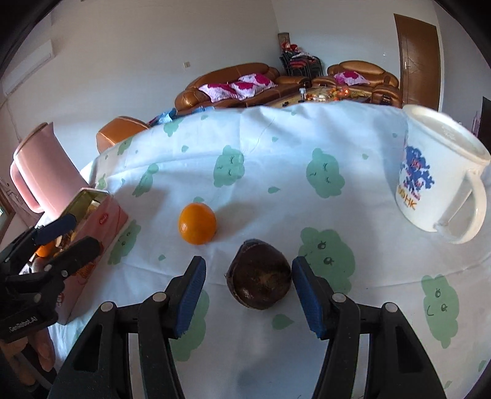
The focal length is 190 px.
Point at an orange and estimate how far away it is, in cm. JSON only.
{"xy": [198, 224], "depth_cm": 15.5}
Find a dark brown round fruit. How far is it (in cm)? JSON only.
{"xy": [259, 278], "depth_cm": 10.9}
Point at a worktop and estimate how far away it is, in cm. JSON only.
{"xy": [276, 171], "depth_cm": 22.1}
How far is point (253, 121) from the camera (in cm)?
23.8
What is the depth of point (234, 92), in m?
2.065
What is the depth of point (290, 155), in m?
0.220
